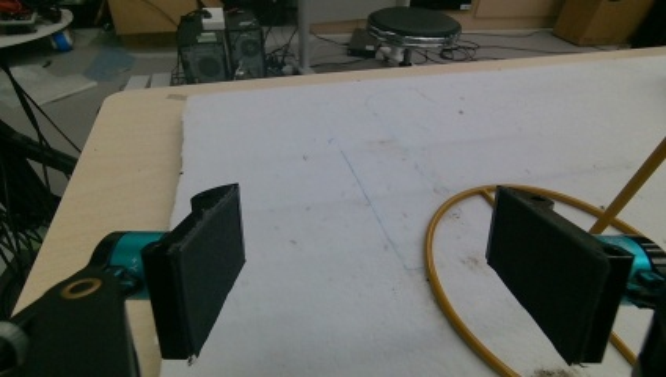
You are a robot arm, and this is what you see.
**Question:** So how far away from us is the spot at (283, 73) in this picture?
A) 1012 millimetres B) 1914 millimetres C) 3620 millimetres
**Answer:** B)

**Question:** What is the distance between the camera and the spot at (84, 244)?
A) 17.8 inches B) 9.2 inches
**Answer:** B)

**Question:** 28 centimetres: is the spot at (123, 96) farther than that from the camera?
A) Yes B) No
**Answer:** A)

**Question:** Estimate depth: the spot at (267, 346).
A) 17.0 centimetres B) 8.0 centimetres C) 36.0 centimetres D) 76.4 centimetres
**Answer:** A)

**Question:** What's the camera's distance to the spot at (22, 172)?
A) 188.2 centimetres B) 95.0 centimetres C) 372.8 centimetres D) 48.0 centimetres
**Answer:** B)

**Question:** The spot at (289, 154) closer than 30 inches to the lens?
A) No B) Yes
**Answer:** B)

